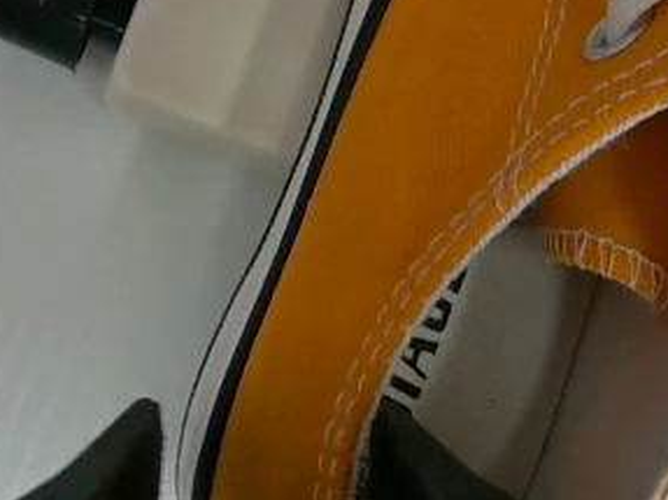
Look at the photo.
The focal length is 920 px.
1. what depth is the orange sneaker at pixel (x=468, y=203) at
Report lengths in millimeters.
110 millimeters
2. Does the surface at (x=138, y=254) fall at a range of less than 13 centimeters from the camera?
no
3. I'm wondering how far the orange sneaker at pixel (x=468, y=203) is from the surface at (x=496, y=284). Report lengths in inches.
1.6 inches
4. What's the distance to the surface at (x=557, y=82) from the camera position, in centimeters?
11.0 centimeters
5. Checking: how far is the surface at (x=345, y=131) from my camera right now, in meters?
0.131 meters
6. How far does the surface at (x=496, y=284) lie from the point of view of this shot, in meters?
0.148 meters
